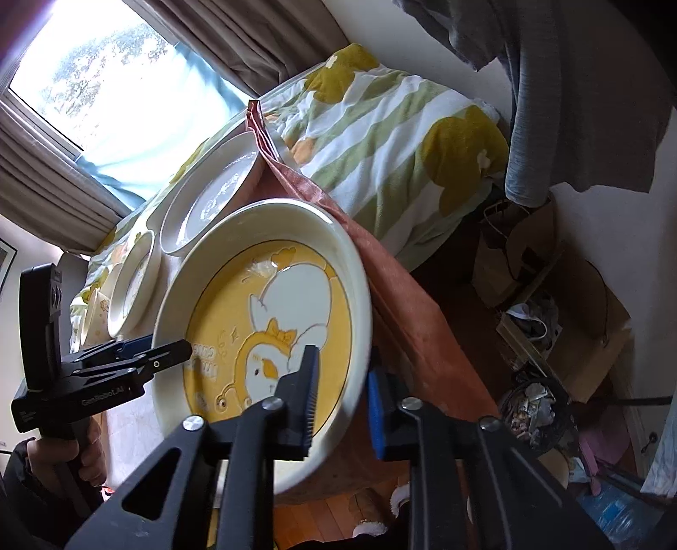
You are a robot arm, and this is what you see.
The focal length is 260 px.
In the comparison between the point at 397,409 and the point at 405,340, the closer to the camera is the point at 397,409.
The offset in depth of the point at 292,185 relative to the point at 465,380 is 65 millimetres.
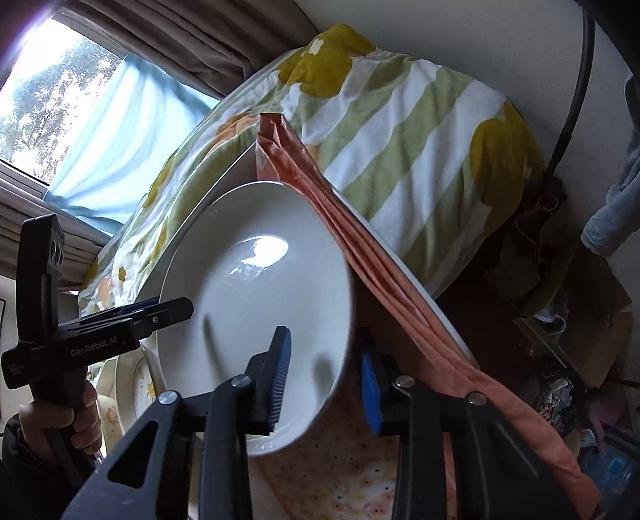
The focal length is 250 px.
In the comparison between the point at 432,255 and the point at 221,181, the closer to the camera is the point at 221,181.
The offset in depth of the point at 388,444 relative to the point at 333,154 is -296 millimetres.
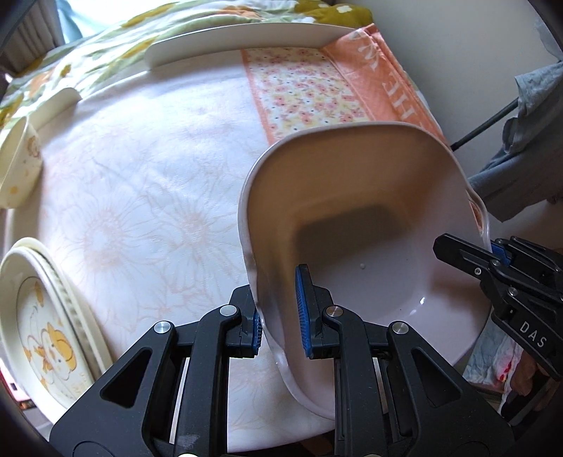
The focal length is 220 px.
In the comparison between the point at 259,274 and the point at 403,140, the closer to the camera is the point at 259,274.
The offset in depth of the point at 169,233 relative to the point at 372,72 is -41 millimetres.
